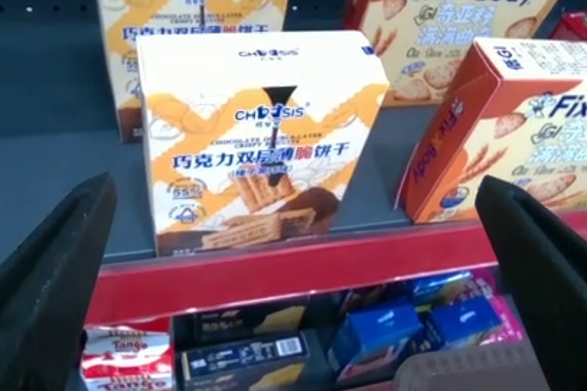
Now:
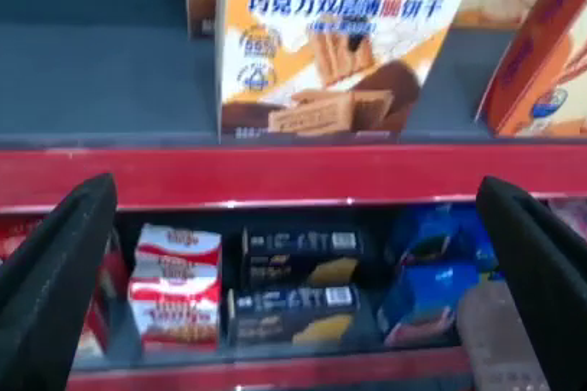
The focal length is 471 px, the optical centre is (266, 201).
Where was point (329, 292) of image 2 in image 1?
[280, 344]
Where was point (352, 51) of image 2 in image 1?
[273, 185]
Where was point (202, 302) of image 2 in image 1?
[157, 368]
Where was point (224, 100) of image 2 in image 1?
[158, 231]
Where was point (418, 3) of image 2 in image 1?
[328, 147]
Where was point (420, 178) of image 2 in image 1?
[348, 269]
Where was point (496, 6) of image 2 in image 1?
[407, 88]
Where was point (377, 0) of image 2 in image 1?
[290, 149]
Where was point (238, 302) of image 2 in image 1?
[192, 364]
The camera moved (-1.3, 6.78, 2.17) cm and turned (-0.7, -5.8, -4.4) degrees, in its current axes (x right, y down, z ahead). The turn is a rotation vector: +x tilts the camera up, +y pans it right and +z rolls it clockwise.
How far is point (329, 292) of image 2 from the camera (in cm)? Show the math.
In image 1: (280, 344)
Lens distortion: small
With the camera's turn undone = (280, 344) rotated by (0.7, 5.8, 4.4) degrees = (317, 341)
Parallax in y = 341 - 292 = 49 px
Pixels from centre = 341 - 201 = 140 px
Depth = (focal length * move down - pixels from centre * move ahead) / parallax = (471 * 6.78 - 140 * 2.17) / 49 = (3193.38 - 303.8) / 49 = 2889.58 / 49 = 59.0 cm
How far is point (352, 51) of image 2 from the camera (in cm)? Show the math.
In image 1: (273, 185)
Lens distortion: small
With the camera's turn undone = (273, 185) rotated by (0.7, 5.8, 4.4) degrees = (322, 182)
Parallax in y = 182 - 51 = 131 px
Pixels from centre = 182 - 201 = -19 px
Depth = (focal length * move down - pixels from centre * move ahead) / parallax = (471 * 6.78 - (-19) * 2.17) / 131 = (3193.38 - (-41.23)) / 131 = 3234.61 / 131 = 24.7 cm
